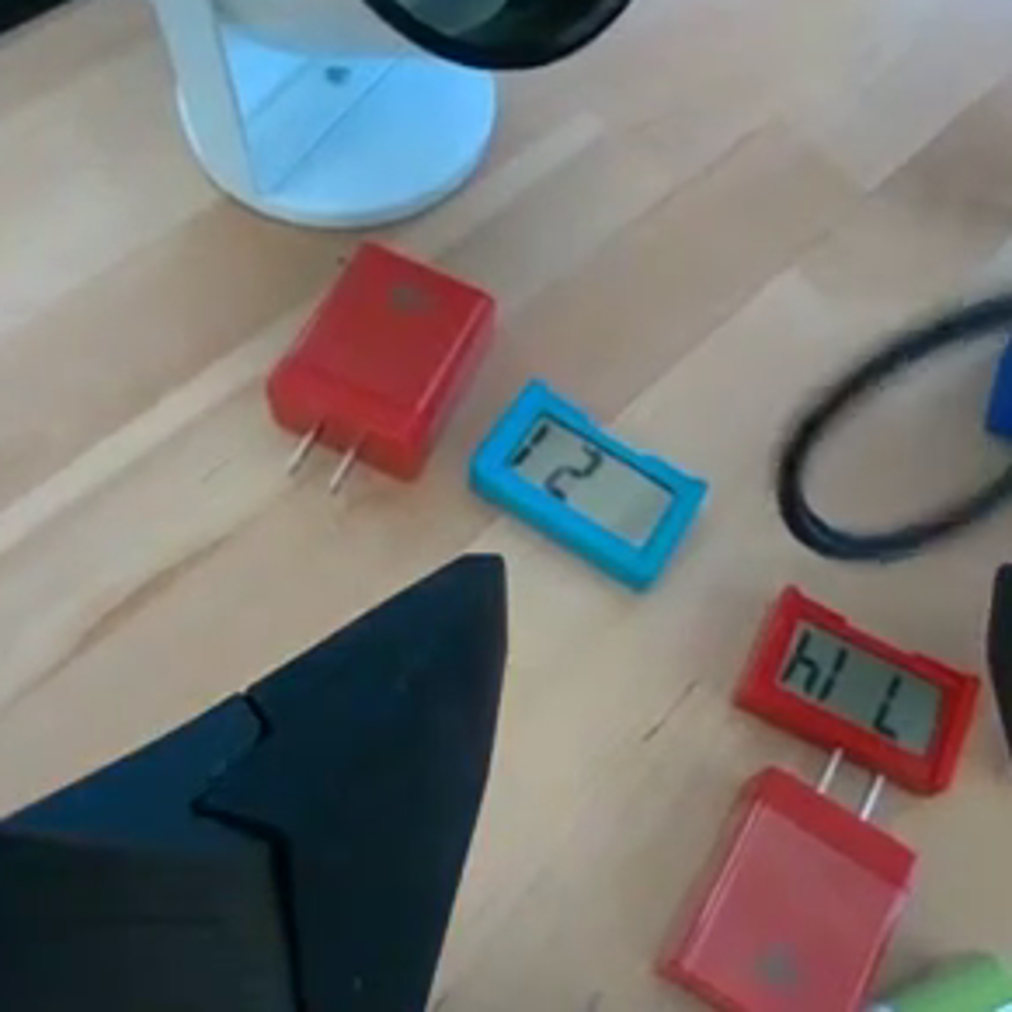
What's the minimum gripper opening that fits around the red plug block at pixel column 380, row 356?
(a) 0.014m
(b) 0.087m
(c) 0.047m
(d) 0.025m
c
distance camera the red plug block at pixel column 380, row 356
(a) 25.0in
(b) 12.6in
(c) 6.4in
b
